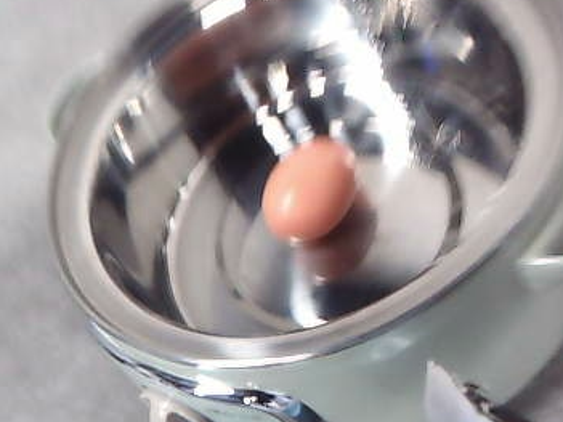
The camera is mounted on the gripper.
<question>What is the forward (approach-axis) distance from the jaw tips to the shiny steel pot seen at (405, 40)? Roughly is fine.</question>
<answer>26 cm along the approach axis.</answer>
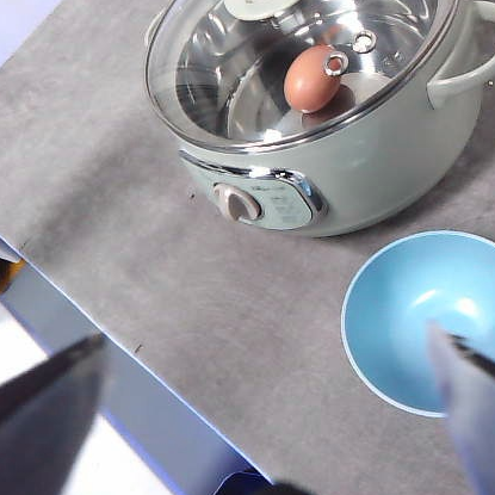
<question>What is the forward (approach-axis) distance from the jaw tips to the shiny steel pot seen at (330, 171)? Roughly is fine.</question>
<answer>23 cm along the approach axis.</answer>
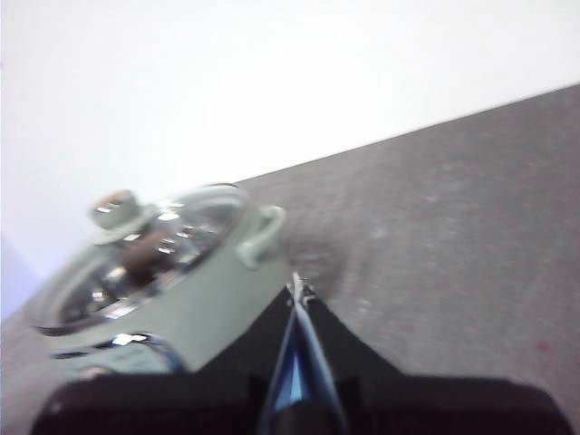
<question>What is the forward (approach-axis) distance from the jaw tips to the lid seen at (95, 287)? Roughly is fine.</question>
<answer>30 cm along the approach axis.</answer>
